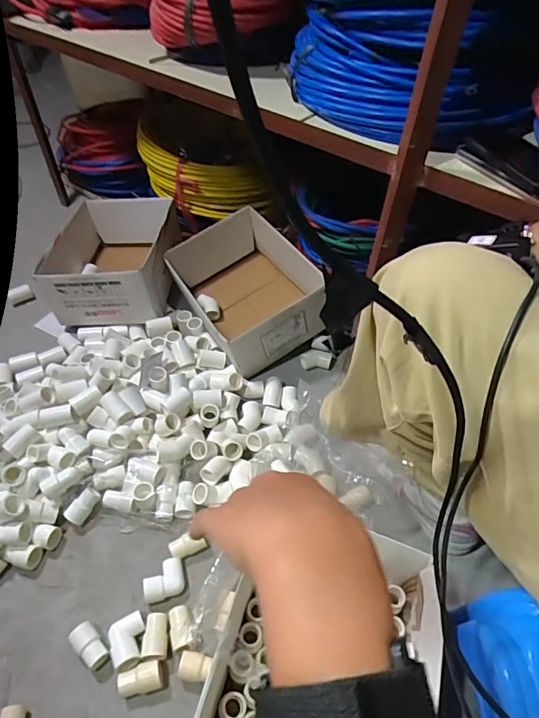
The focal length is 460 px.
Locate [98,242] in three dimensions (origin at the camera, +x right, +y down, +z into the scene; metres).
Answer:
(-0.408, -0.278, 1.099)

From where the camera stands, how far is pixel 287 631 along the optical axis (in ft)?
0.54

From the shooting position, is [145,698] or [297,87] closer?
[145,698]

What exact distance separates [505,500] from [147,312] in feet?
2.33

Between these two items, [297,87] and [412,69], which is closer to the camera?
[412,69]

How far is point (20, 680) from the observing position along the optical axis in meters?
0.56

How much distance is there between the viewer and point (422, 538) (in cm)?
69.4

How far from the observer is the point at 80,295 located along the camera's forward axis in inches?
34.49

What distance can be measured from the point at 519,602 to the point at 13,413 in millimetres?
751

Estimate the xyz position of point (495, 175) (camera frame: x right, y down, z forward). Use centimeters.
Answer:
(26.9, -21.9, 54.8)

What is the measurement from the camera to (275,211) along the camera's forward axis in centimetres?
110.1

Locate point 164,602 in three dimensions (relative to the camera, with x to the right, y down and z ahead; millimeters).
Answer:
(-140, 326, 616)

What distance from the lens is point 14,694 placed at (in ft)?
1.80

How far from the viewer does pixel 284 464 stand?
2.395 ft

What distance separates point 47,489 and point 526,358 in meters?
0.64

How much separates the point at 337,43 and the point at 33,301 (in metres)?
0.79

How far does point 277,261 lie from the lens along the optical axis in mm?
975

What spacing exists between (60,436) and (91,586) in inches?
9.02

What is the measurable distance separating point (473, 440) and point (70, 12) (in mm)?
1077

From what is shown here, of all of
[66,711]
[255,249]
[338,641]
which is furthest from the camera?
[255,249]

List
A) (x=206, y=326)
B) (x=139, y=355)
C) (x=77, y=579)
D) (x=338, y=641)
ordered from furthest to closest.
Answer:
1. (x=206, y=326)
2. (x=139, y=355)
3. (x=77, y=579)
4. (x=338, y=641)

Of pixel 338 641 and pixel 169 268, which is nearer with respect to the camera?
pixel 338 641

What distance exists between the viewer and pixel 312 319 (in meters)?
0.84
